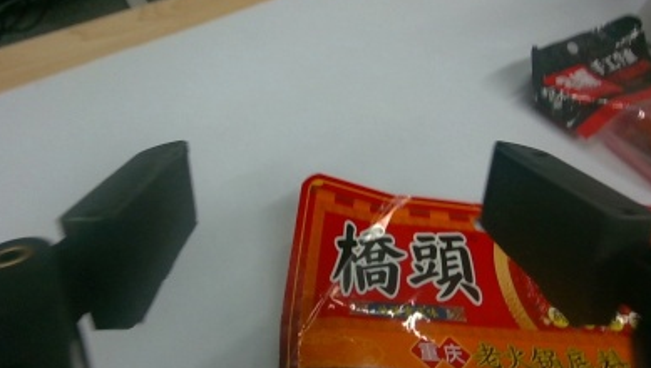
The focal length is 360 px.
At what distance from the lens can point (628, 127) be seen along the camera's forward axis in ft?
0.699

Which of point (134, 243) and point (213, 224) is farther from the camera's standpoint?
point (213, 224)

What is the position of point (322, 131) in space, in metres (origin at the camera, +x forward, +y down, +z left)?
(0.214, -0.031, 0.002)

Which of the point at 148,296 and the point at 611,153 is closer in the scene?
the point at 148,296

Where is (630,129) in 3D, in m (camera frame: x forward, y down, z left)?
(0.213, -0.032, -0.176)

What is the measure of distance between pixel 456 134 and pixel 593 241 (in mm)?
161

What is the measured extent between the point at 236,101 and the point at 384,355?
6.43 inches

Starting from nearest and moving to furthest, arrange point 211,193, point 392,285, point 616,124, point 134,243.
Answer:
point 134,243
point 392,285
point 211,193
point 616,124

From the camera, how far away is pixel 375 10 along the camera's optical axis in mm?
287

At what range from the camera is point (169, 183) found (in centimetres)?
8.2

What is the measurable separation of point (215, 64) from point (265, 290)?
0.516ft

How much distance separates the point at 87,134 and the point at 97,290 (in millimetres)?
174

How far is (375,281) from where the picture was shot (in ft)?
0.525

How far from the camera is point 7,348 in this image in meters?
0.045

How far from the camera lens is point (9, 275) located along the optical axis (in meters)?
0.054

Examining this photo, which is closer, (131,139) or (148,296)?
(148,296)

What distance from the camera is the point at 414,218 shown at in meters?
0.179

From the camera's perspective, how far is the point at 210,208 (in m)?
0.182

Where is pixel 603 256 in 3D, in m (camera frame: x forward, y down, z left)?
(0.066, 0.013, -0.050)

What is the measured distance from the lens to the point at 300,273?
154 millimetres

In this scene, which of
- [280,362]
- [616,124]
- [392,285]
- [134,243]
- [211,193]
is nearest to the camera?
[134,243]

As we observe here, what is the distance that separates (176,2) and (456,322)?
31.2 centimetres

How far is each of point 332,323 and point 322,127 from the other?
0.113 metres
